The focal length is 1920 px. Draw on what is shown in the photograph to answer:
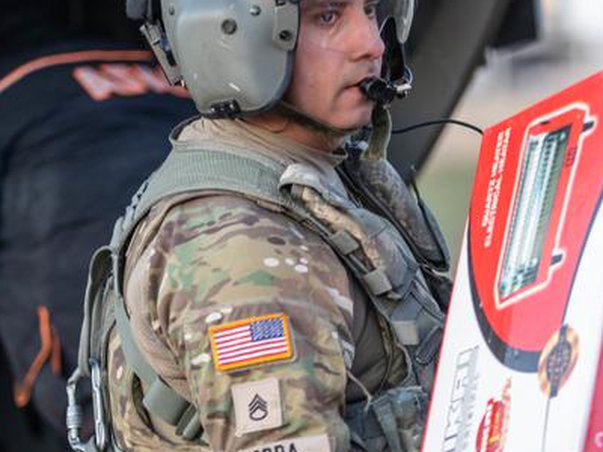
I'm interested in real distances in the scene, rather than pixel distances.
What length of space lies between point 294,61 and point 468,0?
2.03m

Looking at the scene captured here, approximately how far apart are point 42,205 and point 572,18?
158 feet

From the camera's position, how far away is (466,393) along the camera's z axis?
267 centimetres

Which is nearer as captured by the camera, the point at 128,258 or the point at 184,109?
the point at 128,258

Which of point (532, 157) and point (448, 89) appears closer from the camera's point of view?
point (532, 157)

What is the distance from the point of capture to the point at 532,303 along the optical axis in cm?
262

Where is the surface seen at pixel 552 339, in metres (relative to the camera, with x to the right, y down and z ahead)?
(0.33, 0.15, 2.53)

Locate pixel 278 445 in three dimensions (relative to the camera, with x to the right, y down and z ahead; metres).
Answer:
(-0.03, 0.31, 2.76)

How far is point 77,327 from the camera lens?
189 inches

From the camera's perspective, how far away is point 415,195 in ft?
11.6

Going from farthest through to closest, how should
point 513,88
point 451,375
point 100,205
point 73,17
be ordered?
1. point 513,88
2. point 73,17
3. point 100,205
4. point 451,375

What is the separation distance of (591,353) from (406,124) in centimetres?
269

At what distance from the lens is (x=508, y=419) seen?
2.54 m

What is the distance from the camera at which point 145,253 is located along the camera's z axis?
2.97 metres

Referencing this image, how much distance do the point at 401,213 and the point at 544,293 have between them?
761 mm

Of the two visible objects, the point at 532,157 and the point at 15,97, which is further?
the point at 15,97

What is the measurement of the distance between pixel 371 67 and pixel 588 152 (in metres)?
0.56

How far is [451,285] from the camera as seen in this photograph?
10.9 ft

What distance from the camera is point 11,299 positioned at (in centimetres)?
493

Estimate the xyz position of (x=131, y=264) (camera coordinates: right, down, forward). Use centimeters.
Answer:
(-27, 6, 304)

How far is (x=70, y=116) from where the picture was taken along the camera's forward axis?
16.2 ft

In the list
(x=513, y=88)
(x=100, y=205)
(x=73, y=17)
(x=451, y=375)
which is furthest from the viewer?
(x=513, y=88)

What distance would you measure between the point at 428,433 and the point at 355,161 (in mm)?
789
